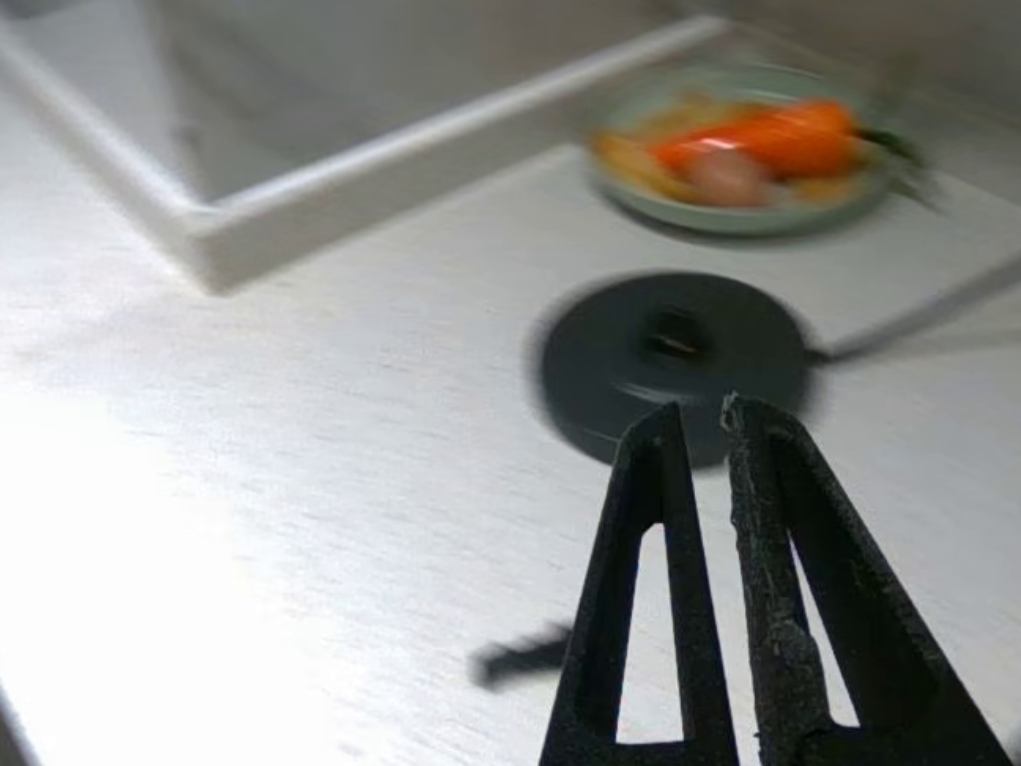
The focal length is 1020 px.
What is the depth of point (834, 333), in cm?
53.3
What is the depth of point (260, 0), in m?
0.510
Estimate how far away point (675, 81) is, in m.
0.693
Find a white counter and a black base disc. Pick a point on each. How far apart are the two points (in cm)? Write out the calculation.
White counter: pixel (257, 490), depth ≈ 46.0 cm
Black base disc: pixel (667, 358), depth ≈ 49.2 cm
Offset in the image plane ≈ 19.7 cm
Depth offset = 49.2 - 46.0 = 3.2 cm
Total distance = sqrt(offset in the image plane^2 + depth offset^2) = sqrt(19.7^2 + 3.2^2) = 20.0 cm
